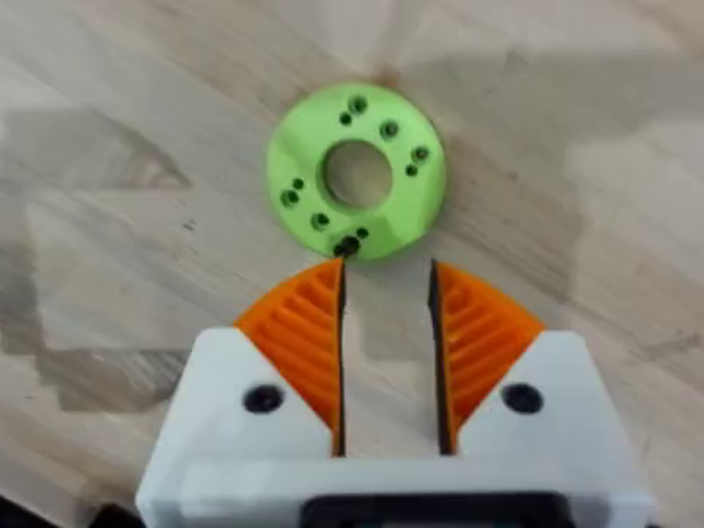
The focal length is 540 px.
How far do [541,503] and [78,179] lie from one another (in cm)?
28.8

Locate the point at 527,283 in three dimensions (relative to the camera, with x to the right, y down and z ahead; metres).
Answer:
(0.092, 0.010, 0.278)

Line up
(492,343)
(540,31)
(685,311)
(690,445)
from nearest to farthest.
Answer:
(492,343)
(540,31)
(685,311)
(690,445)

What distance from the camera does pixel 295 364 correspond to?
12.8 centimetres

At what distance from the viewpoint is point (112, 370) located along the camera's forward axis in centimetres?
32.9

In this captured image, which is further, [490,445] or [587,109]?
[587,109]

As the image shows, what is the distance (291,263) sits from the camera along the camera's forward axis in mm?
294

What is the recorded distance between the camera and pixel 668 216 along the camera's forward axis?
10.18 inches

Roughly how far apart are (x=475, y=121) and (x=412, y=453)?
19.4 centimetres

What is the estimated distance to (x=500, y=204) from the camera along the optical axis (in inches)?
10.58

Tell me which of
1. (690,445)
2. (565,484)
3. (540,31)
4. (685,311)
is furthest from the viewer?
(690,445)

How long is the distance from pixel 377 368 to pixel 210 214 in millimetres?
126

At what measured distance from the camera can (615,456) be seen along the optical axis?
10.0 cm

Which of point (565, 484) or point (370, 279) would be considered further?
point (370, 279)

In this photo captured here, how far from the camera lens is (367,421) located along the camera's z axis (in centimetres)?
31.6

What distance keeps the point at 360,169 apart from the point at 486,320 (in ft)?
0.494

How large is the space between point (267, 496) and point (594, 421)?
0.215 feet

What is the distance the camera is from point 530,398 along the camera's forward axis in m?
0.116

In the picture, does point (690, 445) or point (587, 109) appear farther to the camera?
point (690, 445)

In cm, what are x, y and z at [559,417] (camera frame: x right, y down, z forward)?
(4.2, 3.1, 10.8)

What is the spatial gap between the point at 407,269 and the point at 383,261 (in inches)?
0.52

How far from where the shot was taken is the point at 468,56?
9.95 inches

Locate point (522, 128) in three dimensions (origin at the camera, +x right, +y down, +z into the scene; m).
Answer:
(0.084, -0.066, 0.258)
